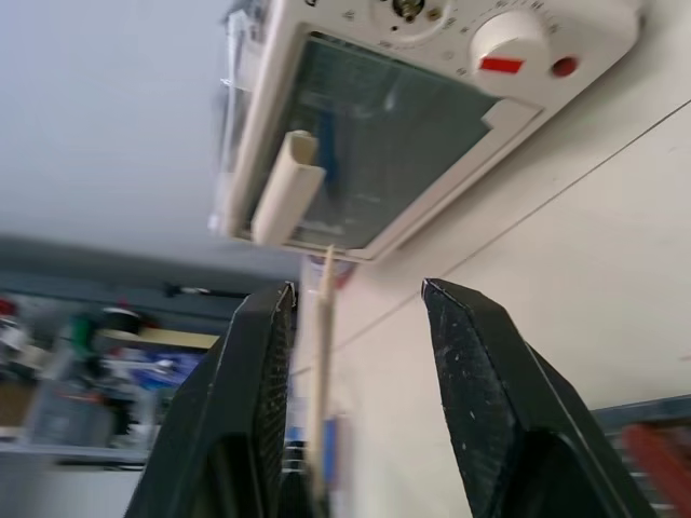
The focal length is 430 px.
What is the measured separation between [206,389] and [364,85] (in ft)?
0.74

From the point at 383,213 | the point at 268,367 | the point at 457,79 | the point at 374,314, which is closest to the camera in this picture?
the point at 268,367

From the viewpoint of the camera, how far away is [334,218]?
1.258 feet

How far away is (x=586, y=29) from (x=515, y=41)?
0.148 ft

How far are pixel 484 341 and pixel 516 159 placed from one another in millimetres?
302

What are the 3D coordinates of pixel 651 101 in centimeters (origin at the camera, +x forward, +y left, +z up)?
(22.8, -17.0, 8.6)

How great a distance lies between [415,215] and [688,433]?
24.4 cm

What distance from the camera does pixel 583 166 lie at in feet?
0.88

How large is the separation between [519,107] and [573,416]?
9.71 inches

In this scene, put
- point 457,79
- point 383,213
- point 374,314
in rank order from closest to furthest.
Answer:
point 457,79, point 383,213, point 374,314

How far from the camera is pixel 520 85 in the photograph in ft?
0.77

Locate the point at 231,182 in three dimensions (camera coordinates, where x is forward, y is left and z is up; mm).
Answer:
(350, 88, 63)

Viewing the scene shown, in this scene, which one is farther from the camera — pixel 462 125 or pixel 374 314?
pixel 374 314

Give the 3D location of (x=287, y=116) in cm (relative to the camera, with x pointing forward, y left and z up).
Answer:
(27.5, 3.3, 9.3)

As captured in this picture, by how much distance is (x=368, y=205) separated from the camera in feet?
1.21

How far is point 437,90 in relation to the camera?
0.825ft

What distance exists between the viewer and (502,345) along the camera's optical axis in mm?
68

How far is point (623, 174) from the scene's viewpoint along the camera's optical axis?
0.784ft

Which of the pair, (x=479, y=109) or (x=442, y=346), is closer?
(x=442, y=346)

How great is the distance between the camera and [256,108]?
0.27 meters

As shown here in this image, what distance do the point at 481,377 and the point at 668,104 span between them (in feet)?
0.77

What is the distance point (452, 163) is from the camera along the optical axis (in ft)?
1.04

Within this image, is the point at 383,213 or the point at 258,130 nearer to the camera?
the point at 258,130
